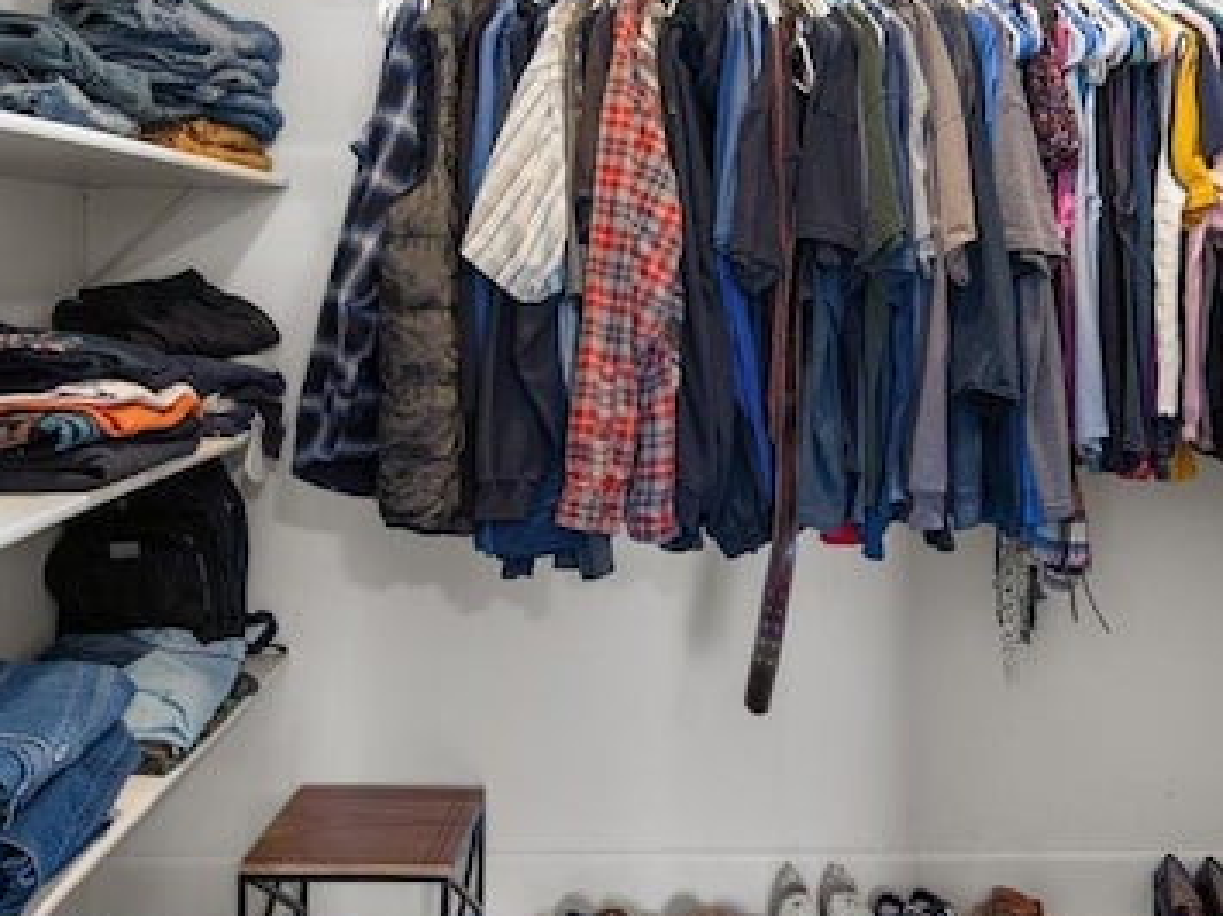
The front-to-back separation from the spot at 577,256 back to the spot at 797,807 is 55cm.
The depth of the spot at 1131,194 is 167cm.
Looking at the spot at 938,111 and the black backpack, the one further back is the black backpack.
